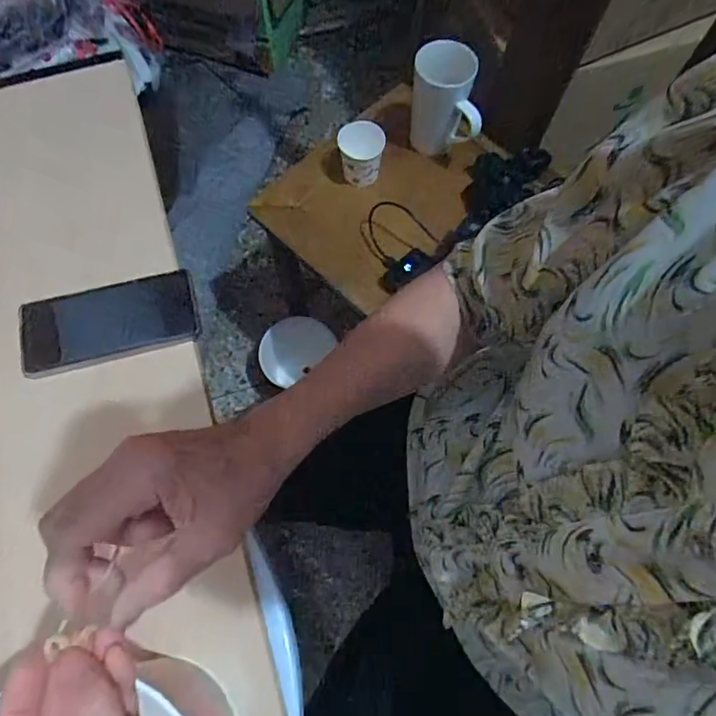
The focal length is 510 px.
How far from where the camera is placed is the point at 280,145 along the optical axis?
135.3cm

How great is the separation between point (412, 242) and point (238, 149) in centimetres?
71.7

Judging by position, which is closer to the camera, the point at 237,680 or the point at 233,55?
the point at 237,680

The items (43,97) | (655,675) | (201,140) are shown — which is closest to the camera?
(655,675)

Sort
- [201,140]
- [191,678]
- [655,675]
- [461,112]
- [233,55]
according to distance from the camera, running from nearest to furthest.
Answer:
[655,675], [191,678], [461,112], [201,140], [233,55]

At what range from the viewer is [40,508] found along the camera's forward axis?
17.48 inches

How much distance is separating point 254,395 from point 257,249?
0.383 meters

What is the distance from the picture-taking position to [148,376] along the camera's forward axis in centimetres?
48.5

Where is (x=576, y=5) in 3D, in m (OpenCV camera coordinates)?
(0.301, -0.486, 0.703)

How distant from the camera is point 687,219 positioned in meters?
0.245

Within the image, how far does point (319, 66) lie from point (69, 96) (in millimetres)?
1235

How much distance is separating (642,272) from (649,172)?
52mm

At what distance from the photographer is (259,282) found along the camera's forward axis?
1.240 metres

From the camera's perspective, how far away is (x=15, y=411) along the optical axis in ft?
1.500

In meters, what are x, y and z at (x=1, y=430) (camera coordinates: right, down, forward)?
(-0.316, 0.064, 0.451)

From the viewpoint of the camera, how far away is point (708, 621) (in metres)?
0.232

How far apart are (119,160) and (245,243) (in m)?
0.571

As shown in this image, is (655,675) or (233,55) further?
(233,55)

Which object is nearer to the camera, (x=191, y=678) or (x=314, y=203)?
(x=191, y=678)

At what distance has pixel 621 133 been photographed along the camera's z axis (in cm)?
28.0

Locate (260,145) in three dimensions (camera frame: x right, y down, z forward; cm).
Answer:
(-25.3, -55.2, 132.2)

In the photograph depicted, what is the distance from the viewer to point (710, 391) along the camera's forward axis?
235 mm

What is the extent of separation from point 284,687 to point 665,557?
1.016 feet
